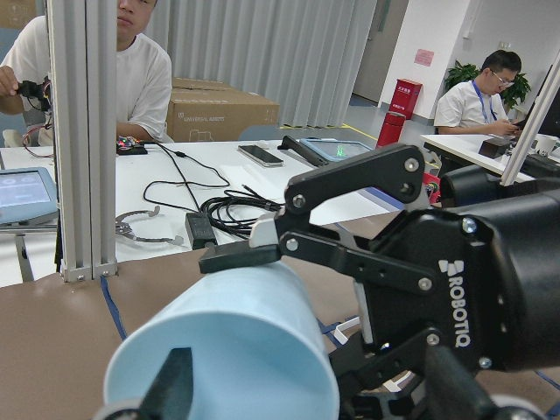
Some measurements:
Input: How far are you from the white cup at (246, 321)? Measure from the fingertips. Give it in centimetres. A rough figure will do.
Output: ~4 cm
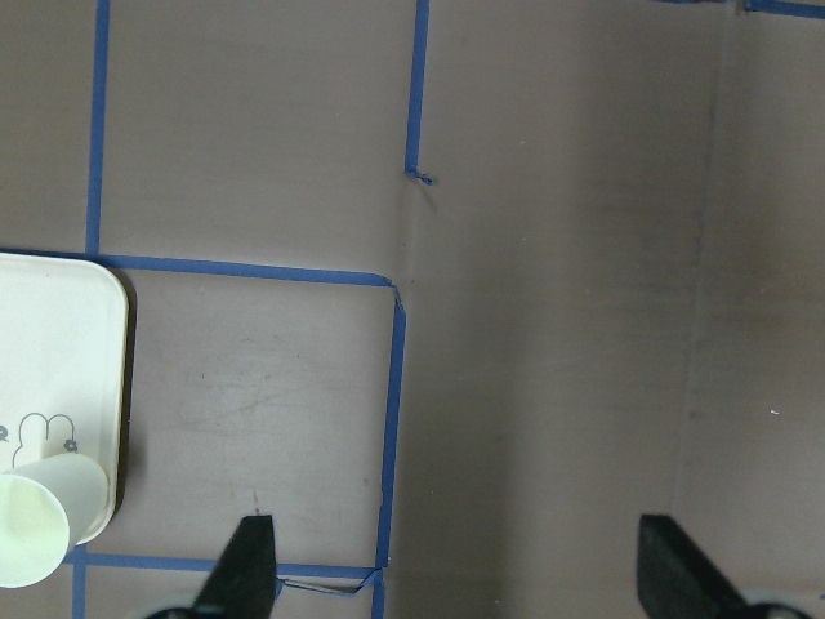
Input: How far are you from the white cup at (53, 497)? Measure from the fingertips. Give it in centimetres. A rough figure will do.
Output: ~35 cm
